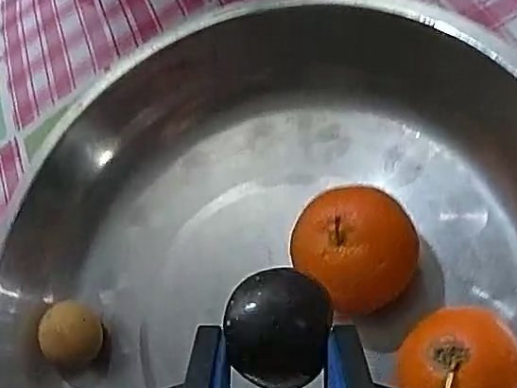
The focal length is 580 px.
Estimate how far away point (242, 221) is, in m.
0.22
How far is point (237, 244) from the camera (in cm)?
21.4
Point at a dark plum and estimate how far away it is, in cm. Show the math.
Location: (278, 330)
Edges: (223, 330), (331, 330)
Span in pixels = 331 − 223 = 108 px
Actual span ≈ 2.2 cm
Distance from the camera = focal length × actual span / span in pixels = 580 × 2.2 / 108 = 11.8 cm
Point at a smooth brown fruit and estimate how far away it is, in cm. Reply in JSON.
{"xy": [72, 335], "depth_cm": 20.3}
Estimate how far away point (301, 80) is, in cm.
21.7
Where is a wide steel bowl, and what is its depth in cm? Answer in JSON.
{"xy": [198, 169], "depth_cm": 23.0}
